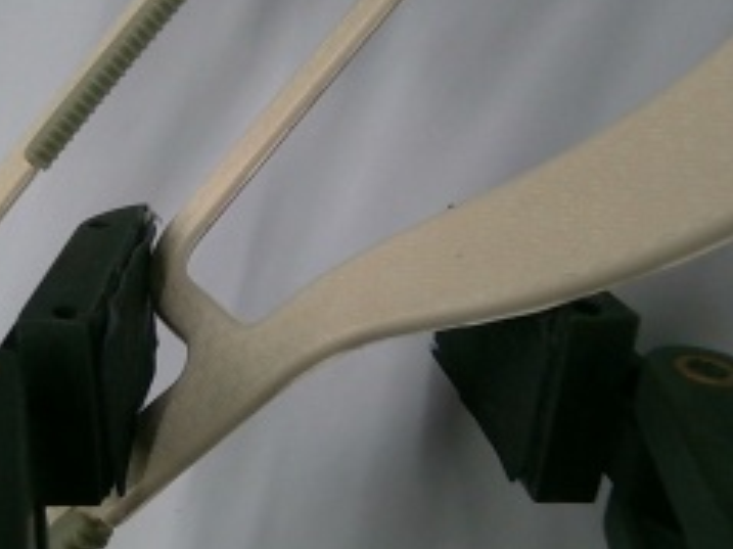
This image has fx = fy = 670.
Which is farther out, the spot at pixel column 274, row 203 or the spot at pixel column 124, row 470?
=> spot at pixel column 274, row 203
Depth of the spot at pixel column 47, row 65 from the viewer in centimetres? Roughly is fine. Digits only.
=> 22
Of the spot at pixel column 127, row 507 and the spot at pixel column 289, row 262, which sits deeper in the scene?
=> spot at pixel column 289, row 262
